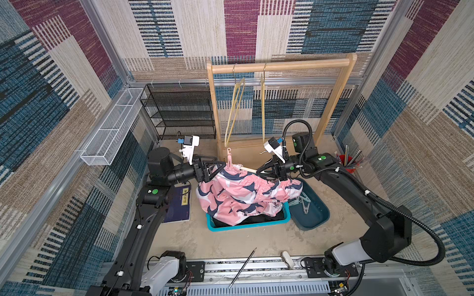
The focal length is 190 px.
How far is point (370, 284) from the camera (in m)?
0.721
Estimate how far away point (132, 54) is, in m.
0.854
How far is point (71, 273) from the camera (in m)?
0.630
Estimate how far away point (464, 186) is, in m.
0.553
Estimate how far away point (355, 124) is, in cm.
107.3
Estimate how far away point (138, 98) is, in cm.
86.7
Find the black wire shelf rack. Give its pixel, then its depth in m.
(177, 111), 1.116 m
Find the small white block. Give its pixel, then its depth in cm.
(286, 259), 75.3 cm
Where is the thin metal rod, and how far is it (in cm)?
(251, 255), 78.9 cm
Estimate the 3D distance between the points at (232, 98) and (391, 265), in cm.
93.8
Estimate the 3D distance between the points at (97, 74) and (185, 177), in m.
0.589
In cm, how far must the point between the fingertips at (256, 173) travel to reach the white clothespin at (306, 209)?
37.8
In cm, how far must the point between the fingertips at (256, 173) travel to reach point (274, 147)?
12.3
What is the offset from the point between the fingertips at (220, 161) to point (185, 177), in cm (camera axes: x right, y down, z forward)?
-10.3, 4.7, -6.6
